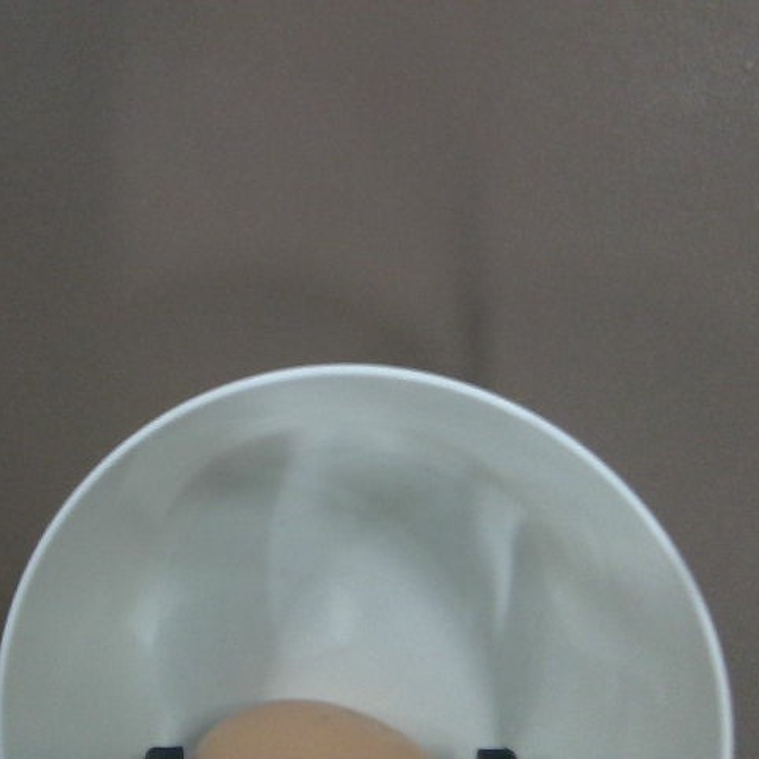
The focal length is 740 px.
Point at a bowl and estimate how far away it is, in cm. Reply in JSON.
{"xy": [372, 538], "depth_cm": 16.5}
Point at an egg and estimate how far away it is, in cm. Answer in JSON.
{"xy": [309, 731], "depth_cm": 15.3}
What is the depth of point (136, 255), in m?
0.173
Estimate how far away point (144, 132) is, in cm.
17.3
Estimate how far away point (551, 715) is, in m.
0.154
